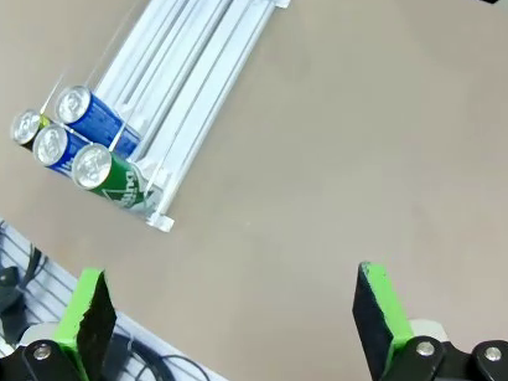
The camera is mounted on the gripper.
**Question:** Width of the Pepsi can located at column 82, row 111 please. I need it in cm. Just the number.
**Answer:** 4.7

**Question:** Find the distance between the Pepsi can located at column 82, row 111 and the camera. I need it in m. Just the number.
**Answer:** 0.504

